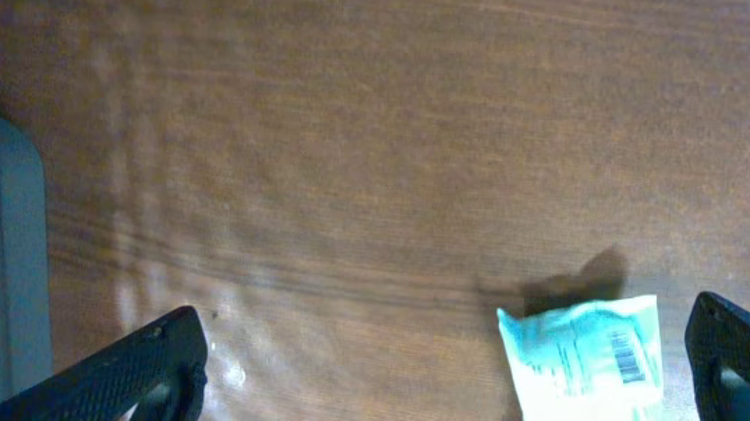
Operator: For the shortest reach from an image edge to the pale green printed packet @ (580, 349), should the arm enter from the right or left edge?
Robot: right
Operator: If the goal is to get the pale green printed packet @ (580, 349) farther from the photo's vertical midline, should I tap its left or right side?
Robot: left
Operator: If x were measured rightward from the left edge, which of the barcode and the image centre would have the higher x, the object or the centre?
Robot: the object
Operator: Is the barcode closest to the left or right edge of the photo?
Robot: right
